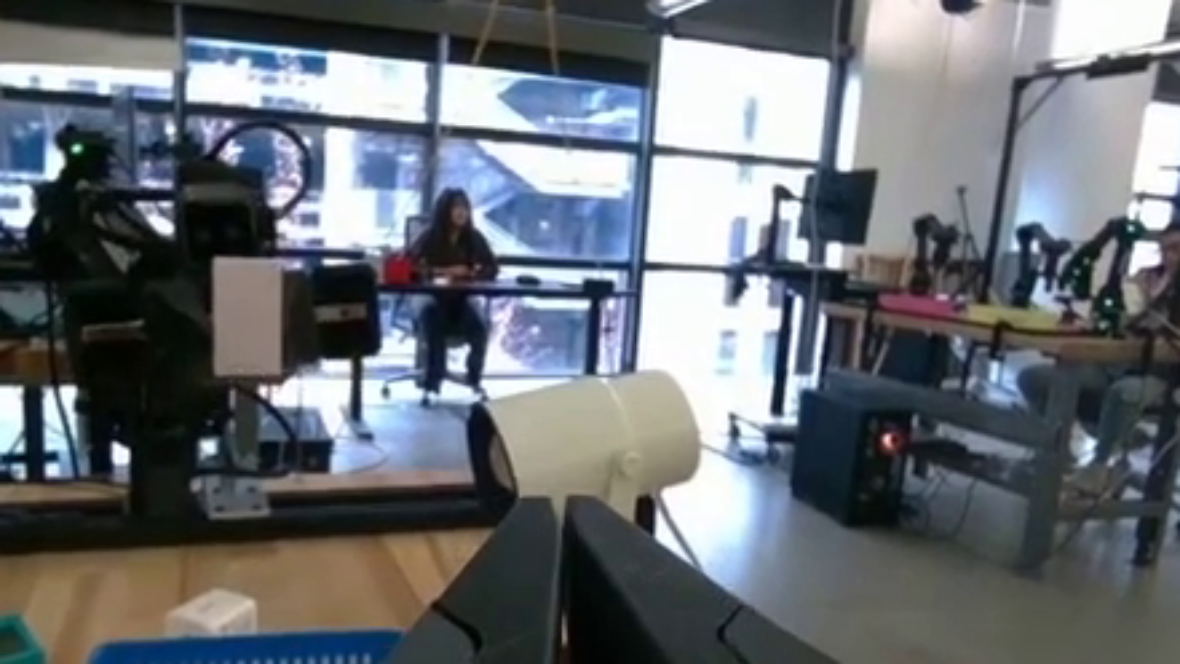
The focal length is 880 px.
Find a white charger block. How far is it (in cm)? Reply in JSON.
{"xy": [220, 614], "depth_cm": 53.4}
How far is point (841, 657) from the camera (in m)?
2.31
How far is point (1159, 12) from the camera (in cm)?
397.4
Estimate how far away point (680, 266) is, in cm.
471.4
